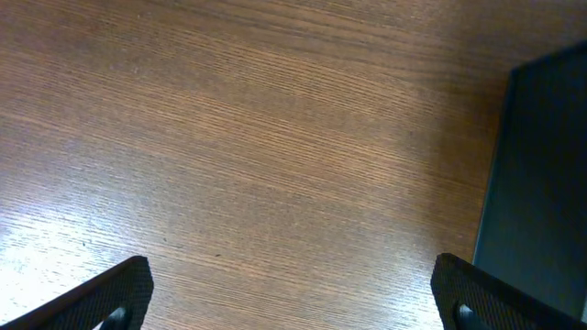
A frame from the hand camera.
The picture puts the spot at pixel [554, 33] at a depth of 0.217m.
The spot at pixel [459, 185] lies at roughly 0.222m from the camera.
As the crow flies, the spot at pixel [475, 230] to the spot at pixel [175, 71] is 0.254m.
The spot at pixel [475, 230] lies at roughly 0.224m from the camera.
The spot at pixel [411, 89] appears at a camera distance of 0.219m.
